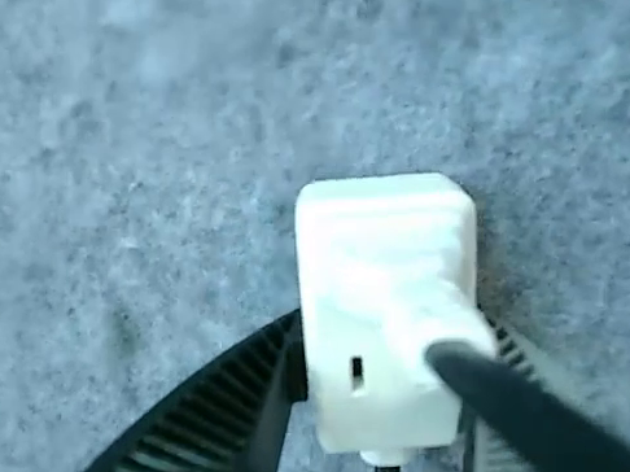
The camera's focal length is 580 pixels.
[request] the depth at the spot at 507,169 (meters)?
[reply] 0.112 m
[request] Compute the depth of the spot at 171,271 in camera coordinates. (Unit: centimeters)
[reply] 13.4 cm
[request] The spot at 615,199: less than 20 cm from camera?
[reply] Yes
